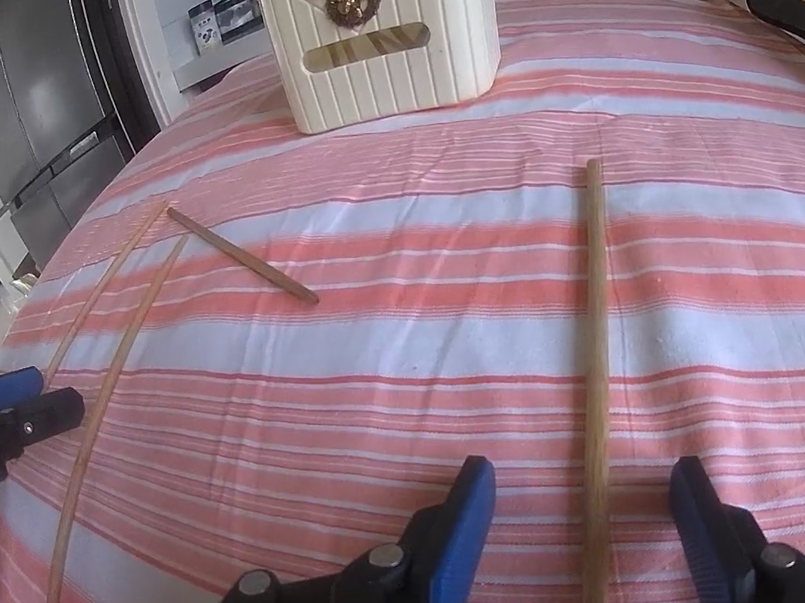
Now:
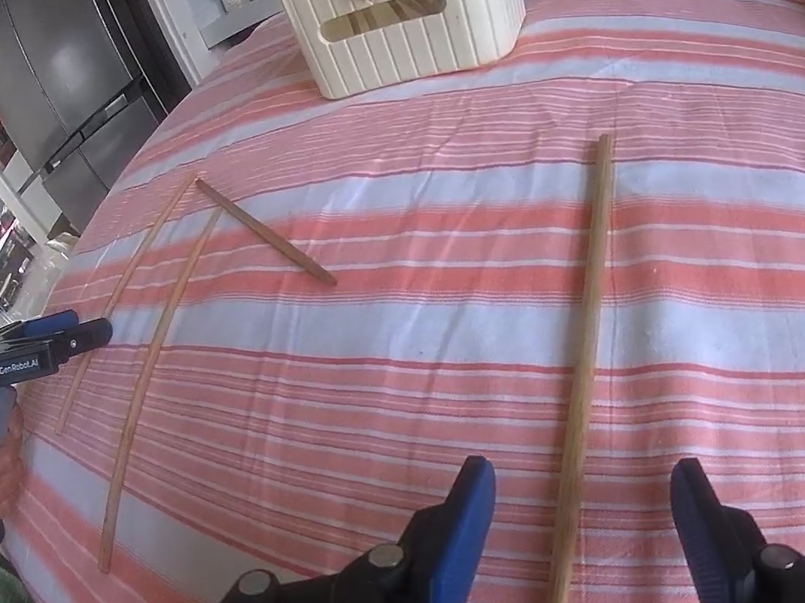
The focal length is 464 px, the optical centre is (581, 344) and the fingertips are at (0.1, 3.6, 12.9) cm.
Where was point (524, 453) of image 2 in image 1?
[539, 467]
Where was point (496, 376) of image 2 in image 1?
[500, 388]
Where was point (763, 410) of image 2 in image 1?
[784, 407]
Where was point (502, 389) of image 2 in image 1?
[507, 401]
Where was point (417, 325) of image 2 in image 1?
[409, 341]
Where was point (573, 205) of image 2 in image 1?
[567, 223]
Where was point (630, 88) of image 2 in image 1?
[611, 120]
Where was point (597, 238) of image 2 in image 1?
[596, 253]
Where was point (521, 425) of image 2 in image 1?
[533, 439]
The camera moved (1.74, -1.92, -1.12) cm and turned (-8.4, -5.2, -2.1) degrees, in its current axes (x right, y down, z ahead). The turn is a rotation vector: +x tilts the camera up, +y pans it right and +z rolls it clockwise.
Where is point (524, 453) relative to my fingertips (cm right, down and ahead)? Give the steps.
In image 1: (539, 467)
Lens distortion: small
Corrected for the turn = (539, 467) rotated by (8.4, 5.2, 2.1) degrees = (579, 395)
Shift in y = 395 − 453 = -58 px
Pixels from centre = 395 − 344 = 51 px
Depth = (focal length × move down − pixels from centre × move ahead) / shift = (464 × (-1.92) − 51 × (-1.12)) / (-58) = (-890.88 − (-57.12)) / (-58) = -833.76 / (-58) = 14.4 cm
Right of the camera = (x − centre x) × depth / focal length = (524 − 581) × 14.4 / 464 = -1.8 cm
Down from the camera = (y − centre y) × depth / focal length = (453 − 344) × 14.4 / 464 = 3.4 cm
Offset = (right, down, depth) − fingertips = (-1.8, 3.4, 14.4) − (0.1, 3.6, 12.9) = (-1.9, -0.2, 1.5) cm
Between the fingers? maybe
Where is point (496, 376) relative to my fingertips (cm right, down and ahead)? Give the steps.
In image 1: (500, 388)
Lens distortion: small
Corrected for the turn = (500, 388) rotated by (8.4, 5.2, 2.1) degrees = (543, 317)
Shift in y = 317 − 376 = -59 px
Pixels from centre = 317 − 344 = -27 px
Depth = (focal length × move down − pixels from centre × move ahead) / shift = (464 × (-1.92) − (-27) × (-1.12)) / (-59) = (-890.88 − 30.24) / (-59) = -921.12 / (-59) = 15.6 cm
Right of the camera = (x − centre x) × depth / focal length = (496 − 581) × 15.6 / 464 = -2.9 cm
Down from the camera = (y − centre y) × depth / focal length = (376 − 344) × 15.6 / 464 = 1.1 cm
Offset = (right, down, depth) − fingertips = (-2.9, 1.1, 15.6) − (0.1, 3.6, 12.9) = (-3.0, -2.5, 2.7) cm
Between the fingers? no
